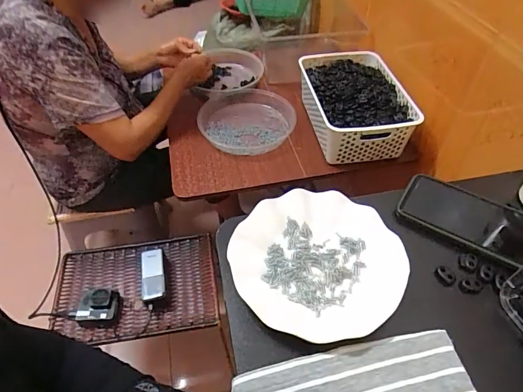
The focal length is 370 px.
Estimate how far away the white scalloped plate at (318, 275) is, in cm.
40.7
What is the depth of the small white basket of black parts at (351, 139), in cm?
88.6
